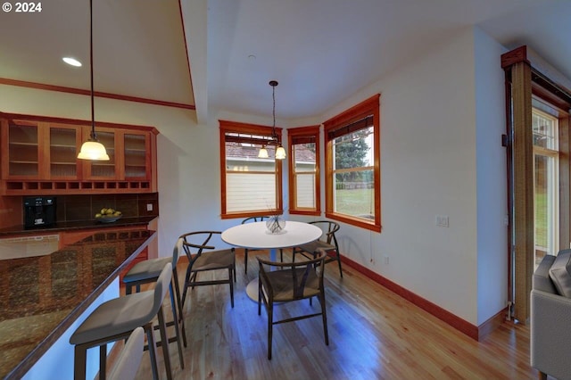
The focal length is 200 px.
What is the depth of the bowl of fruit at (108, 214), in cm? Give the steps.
Opposite edges: (94, 216), (122, 216)
True size ≈ 38.5 cm
Size in pixels = 122 - 94 = 28 px
Distance from the camera = focal length × true size / size in pixels = 200 × 38.5 / 28 = 275.0 cm
